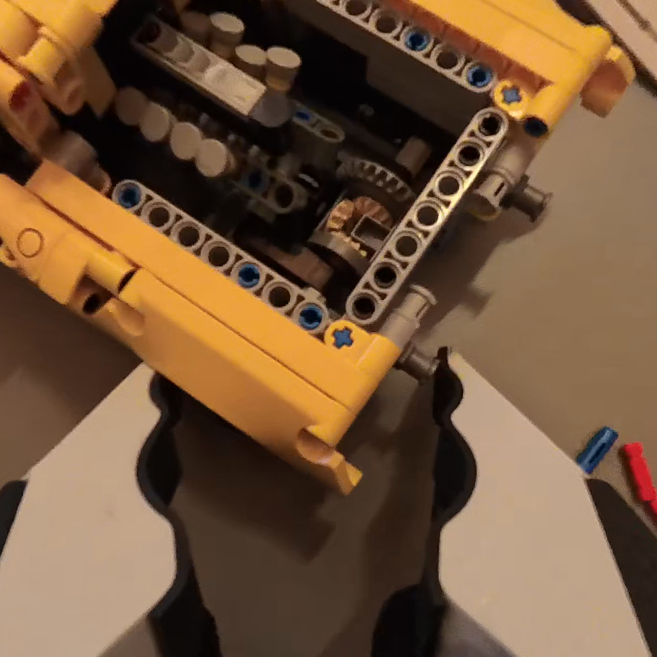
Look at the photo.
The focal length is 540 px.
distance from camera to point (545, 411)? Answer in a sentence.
The camera's distance to point (545, 411) comes out to 15.0 centimeters.
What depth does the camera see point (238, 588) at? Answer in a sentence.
Point (238, 588) is at a depth of 13.8 centimeters.
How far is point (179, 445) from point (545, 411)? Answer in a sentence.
The vector from point (179, 445) to point (545, 411) has a length of 10.4 centimeters.
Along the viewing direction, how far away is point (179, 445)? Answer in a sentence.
The camera sees point (179, 445) at a depth of 14.9 centimeters.
